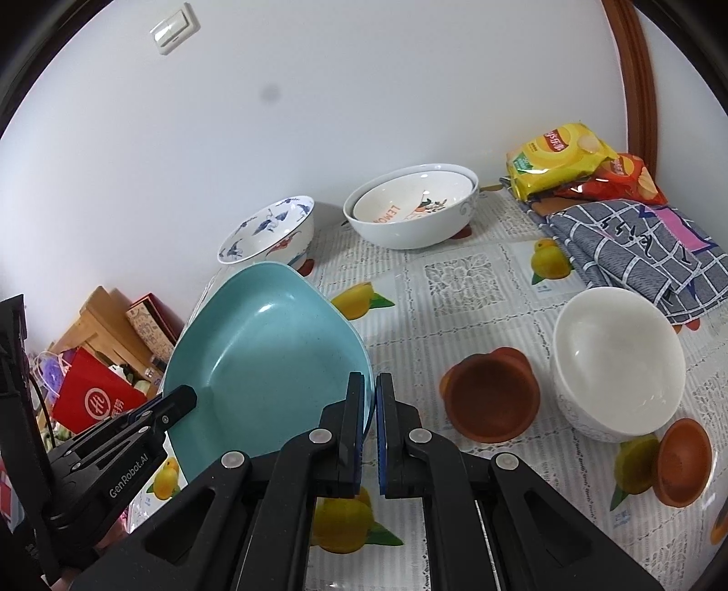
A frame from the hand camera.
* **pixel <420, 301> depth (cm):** 30.3
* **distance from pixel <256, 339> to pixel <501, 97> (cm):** 49.7
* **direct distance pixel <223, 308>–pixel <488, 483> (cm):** 18.6
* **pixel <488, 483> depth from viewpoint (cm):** 6.0
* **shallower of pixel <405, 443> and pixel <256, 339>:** pixel <405, 443>
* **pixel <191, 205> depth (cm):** 46.6
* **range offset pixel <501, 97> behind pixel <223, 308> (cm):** 14.9
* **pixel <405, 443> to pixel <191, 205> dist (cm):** 60.1
